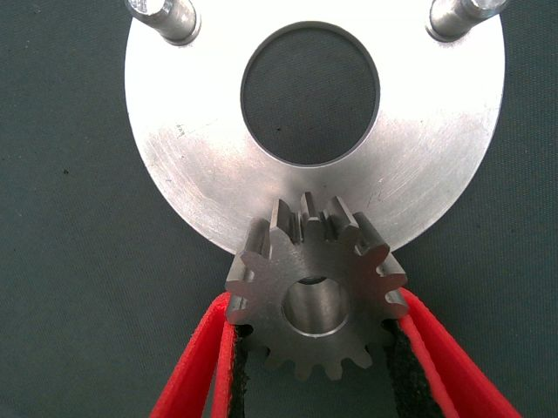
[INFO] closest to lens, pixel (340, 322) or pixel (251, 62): Pixel (340, 322).
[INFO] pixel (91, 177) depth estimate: 5.6 inches.
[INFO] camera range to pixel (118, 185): 5.6 inches.
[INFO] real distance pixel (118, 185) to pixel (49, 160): 1.2 inches.
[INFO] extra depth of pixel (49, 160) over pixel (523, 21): 0.8 inches.
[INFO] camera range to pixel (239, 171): 5.3 inches.
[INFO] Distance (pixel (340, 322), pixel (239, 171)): 3.1 inches.
